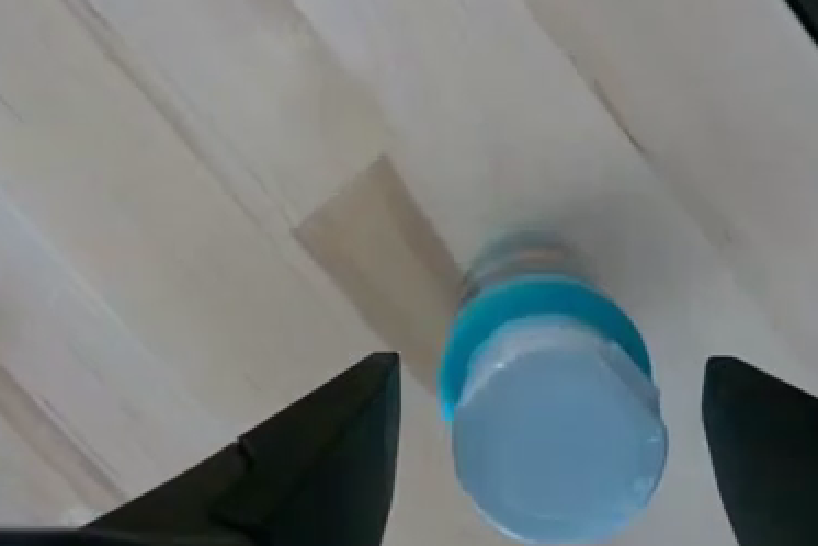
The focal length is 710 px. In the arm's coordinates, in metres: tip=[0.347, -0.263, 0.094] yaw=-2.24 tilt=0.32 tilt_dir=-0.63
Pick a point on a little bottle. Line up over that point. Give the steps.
Little bottle: pixel (544, 402)
Where the gripper would land: (559, 401)
Gap right in the image: about -0.004 m
Gap up in the image: about 0.005 m
Image right, in the arm's axes = (cos(yaw), sin(yaw)) = (cos(-2.24), sin(-2.24)) = (-0.620, -0.784)
Image up, in the arm's axes = (-sin(yaw), cos(yaw)) = (0.784, -0.620)
Move = gap right * image right + gap up * image up = -0.004 * (-0.620, -0.784) + 0.005 * (0.784, -0.620) = (0.006, 0.000) m
New position = tip + move = (0.347, -0.263) + (0.006, 0.000) = (0.353, -0.263) m
Distance to move = sqrt(0.006^2 + 0.000^2) = 0.006 m
Already lined up (within 0.02 m)? 0.006 < 0.02, so yes
